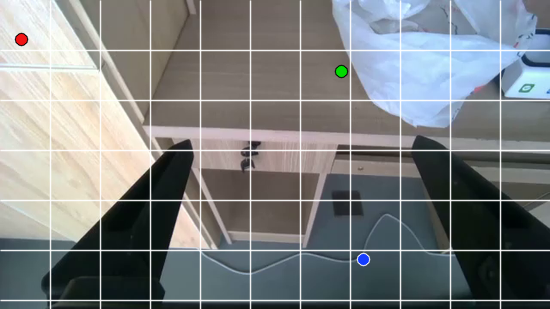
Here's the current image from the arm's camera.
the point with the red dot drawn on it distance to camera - 32.9 centimeters.
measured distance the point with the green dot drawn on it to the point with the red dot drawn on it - 46.4 centimeters.
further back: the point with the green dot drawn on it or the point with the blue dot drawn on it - The point with the blue dot drawn on it.
